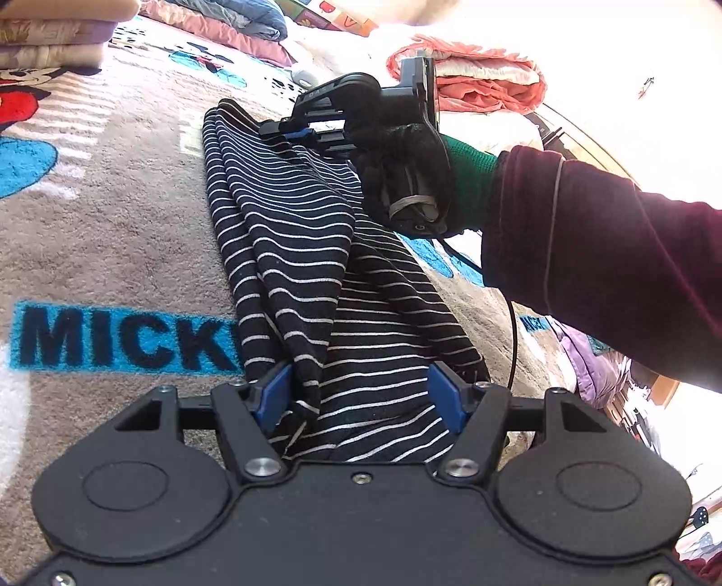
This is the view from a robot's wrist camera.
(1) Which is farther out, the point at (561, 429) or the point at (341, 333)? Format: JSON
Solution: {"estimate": "point at (341, 333)"}
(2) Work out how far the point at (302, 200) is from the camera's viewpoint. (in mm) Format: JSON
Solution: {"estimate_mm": 257}
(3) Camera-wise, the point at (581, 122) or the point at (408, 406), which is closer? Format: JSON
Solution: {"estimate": "point at (408, 406)"}
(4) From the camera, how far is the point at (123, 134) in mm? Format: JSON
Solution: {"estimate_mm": 207}
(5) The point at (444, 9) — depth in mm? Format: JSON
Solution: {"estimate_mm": 1435}
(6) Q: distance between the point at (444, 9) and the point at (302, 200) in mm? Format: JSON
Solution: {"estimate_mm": 2063}
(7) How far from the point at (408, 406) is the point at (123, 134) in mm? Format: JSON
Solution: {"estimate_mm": 307}
